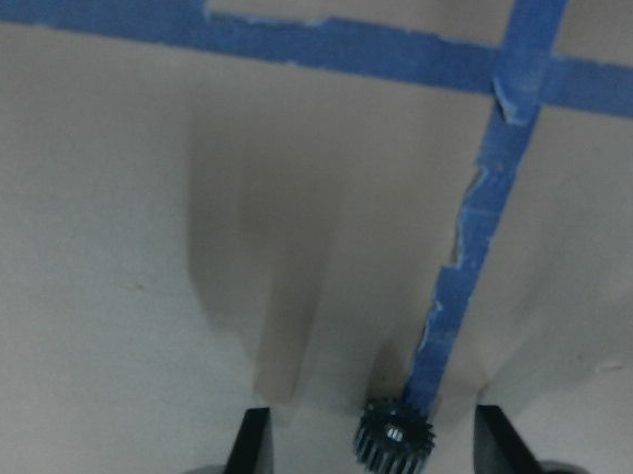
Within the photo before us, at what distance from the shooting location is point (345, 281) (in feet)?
0.427

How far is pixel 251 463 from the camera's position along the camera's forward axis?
0.399ft

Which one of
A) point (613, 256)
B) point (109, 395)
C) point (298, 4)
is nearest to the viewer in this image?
point (298, 4)

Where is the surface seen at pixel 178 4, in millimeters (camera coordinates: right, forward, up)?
(-26, 99, 44)

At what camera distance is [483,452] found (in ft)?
0.470

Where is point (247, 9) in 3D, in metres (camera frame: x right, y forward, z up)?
(-0.013, 0.099, 0.044)

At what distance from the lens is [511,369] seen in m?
0.144

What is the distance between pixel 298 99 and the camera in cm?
10.8

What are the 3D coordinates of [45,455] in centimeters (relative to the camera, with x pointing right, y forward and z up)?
(-9.0, 16.9, -7.2)

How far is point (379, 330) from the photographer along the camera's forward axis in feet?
0.454

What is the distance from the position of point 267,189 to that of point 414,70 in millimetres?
41

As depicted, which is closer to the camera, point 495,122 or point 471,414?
point 495,122

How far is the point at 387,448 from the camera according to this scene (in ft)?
0.441

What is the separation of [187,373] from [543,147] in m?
0.112

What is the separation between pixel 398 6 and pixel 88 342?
0.385 feet

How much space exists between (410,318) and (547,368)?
4.5 centimetres

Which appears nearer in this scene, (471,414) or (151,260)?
(151,260)

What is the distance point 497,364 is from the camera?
5.66 inches

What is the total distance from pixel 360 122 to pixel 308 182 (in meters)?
0.018

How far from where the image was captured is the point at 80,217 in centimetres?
12.3

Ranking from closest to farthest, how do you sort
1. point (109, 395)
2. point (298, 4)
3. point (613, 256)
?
point (298, 4) < point (613, 256) < point (109, 395)
